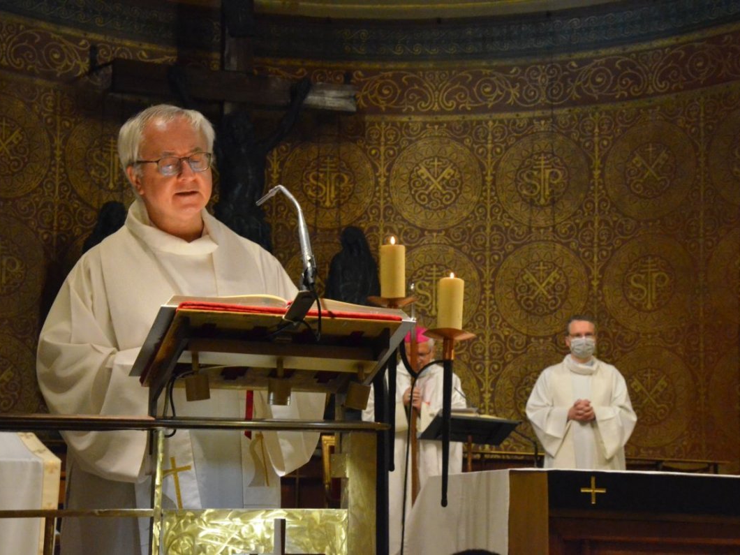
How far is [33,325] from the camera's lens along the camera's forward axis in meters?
17.1

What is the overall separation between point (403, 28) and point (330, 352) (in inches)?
589

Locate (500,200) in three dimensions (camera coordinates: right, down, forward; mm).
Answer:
(1126, -670, 19383)

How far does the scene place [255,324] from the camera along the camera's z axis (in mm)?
4877

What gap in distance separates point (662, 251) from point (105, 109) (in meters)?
4.66

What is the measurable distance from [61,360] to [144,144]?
0.91 metres

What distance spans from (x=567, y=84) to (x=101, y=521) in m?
13.5

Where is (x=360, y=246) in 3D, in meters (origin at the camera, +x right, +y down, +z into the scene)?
(-0.08, -0.26, 18.67)

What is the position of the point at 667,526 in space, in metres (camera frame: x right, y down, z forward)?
(1.08, 0.91, 8.17)

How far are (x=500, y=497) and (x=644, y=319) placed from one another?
32.5 feet

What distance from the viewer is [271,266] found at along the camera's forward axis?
7194 mm

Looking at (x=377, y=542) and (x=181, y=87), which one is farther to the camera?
(x=181, y=87)

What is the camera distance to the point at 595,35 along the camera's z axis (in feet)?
62.1

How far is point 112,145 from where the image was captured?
18.3 m

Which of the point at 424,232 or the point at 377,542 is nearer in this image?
the point at 377,542

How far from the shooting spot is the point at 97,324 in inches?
250

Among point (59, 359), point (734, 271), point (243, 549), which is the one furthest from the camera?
point (734, 271)

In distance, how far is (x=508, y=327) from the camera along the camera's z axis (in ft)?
62.8

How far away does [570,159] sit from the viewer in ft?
62.5

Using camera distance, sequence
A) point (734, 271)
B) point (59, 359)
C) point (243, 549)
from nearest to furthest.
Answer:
point (243, 549), point (59, 359), point (734, 271)

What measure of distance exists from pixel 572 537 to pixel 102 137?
416 inches

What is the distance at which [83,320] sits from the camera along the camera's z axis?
630 centimetres

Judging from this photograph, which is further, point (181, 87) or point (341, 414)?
point (181, 87)
